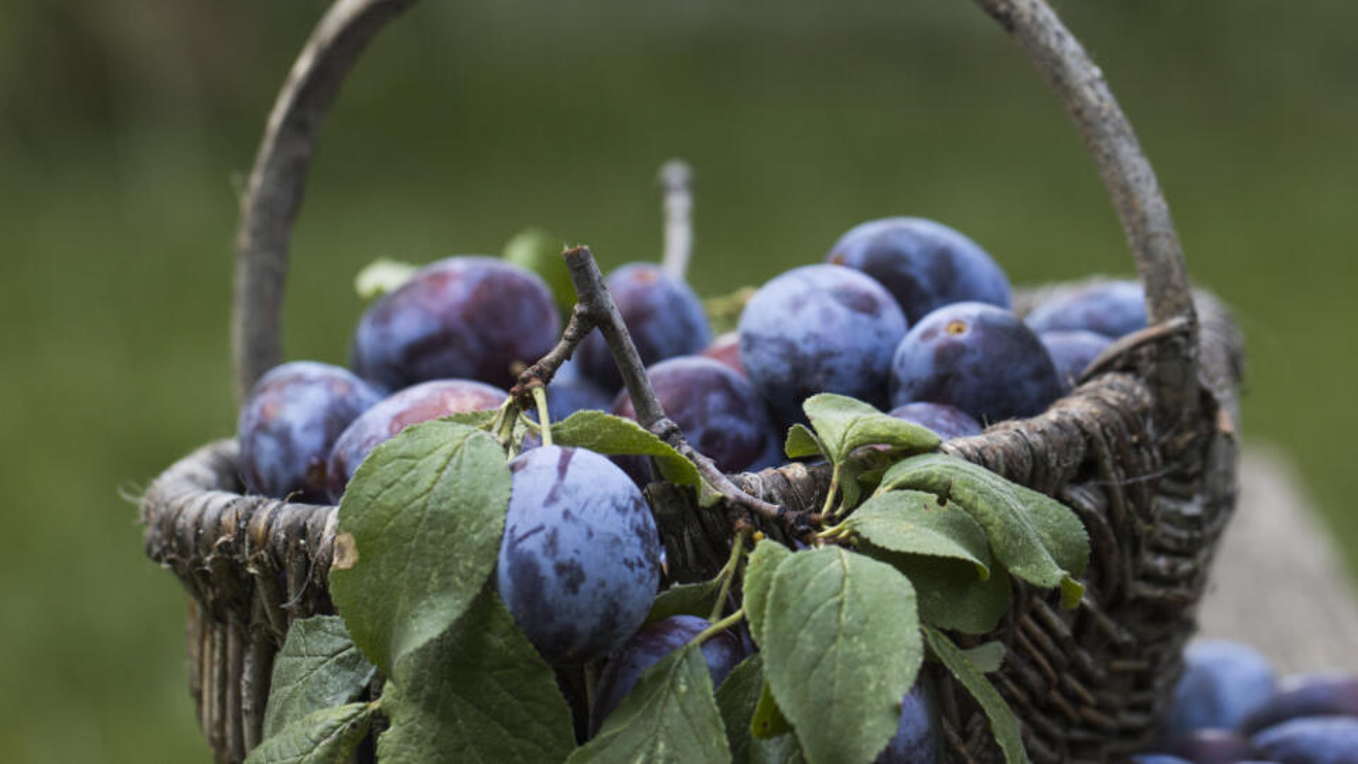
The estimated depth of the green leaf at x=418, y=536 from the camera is 43.8 centimeters.
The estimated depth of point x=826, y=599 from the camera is 42.7 centimeters.
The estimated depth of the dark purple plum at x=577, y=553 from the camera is 44.0 centimeters.
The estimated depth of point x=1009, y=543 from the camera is 45.9 centimeters.
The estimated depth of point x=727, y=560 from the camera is 47.2 centimeters.
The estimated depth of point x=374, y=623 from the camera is 43.9 centimeters.
